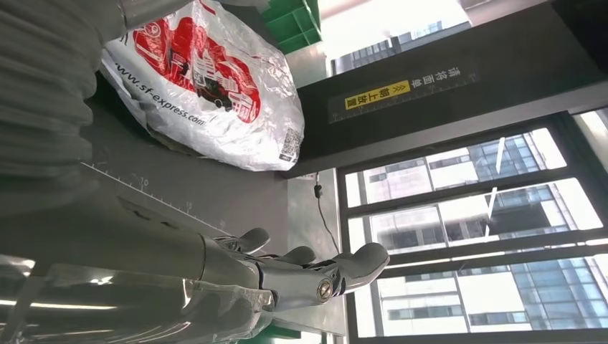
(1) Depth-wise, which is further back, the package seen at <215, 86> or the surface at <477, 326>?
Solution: The surface at <477, 326>.
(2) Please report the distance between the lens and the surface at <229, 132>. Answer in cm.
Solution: About 26.8 cm.
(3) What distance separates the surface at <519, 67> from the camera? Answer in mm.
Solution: 365 mm or so.
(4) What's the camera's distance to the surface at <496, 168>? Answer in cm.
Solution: The camera is 288.0 cm from the surface at <496, 168>.
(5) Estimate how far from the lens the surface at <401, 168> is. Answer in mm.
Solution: 3299 mm, roughly.
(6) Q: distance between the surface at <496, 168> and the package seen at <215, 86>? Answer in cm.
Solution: It's about 324.1 cm.
